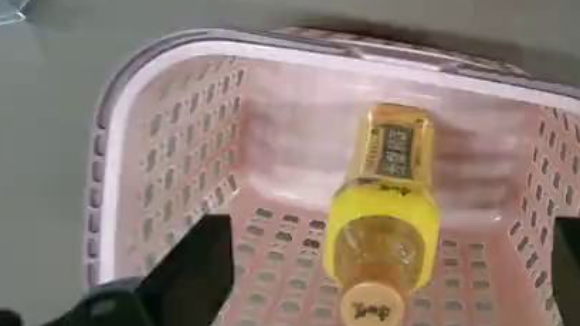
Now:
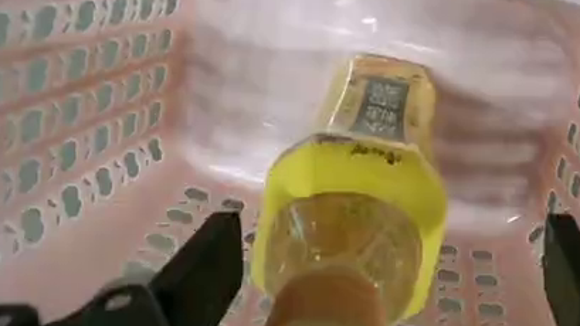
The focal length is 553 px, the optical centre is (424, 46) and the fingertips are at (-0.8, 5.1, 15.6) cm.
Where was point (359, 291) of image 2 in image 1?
[389, 274]
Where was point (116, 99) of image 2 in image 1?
[210, 152]
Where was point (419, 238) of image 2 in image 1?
[421, 240]
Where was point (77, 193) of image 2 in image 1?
[191, 218]
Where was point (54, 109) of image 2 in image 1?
[179, 166]
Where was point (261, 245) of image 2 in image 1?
[329, 249]
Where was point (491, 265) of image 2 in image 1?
[482, 253]
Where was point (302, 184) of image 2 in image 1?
[351, 212]
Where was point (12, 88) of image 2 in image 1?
[160, 157]
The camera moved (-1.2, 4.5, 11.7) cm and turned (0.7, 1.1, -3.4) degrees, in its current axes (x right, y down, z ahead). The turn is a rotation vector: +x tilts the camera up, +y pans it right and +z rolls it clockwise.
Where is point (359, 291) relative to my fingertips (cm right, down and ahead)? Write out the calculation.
In image 1: (389, 274)
Lens distortion: small, but the shift is too small to rely on once the turn is undone
Depth by eye ≈ 13.7 cm
Right of the camera = (x - centre x) × depth / focal length = (359 - 424) × 13.7 / 553 = -1.6 cm
Down from the camera = (y - centre y) × depth / focal length = (291 - 46) × 13.7 / 553 = 6.1 cm
From the fingertips = (right, down, depth) - fingertips = (-1.6, 6.1, 13.7) - (-0.8, 5.1, 15.6) = (-0.8, 1.0, -1.9) cm
Is that point where the fingertips would close? yes
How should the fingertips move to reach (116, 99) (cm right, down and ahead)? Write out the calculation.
In image 1: (210, 152)
Lens distortion: small
With the camera's turn undone = (210, 152) rotated by (-0.7, -1.1, 3.4) degrees = (191, 147)
Disparity in x = 191 - 116 = 75 px
Pixels from centre = 191 - 424 = -233 px
Depth = (focal length × move right - pixels from centre × move ahead) / disparity = (553 × (-1.2) - (-233) × 11.7) / 75 = (-663.6 - (-2726.1)) / 75 = 2062.5 / 75 = 27.5 cm
Right of the camera = (x - centre x) × depth / focal length = (116 - 424) × 27.5 / 553 = -15.3 cm
Down from the camera = (y - centre y) × depth / focal length = (99 - 46) × 27.5 / 553 = 2.6 cm
From the fingertips = (right, down, depth) - fingertips = (-15.3, 2.6, 27.5) - (-0.8, 5.1, 15.6) = (-14.5, -2.5, 11.9) cm
Is that point where the fingertips would close? no
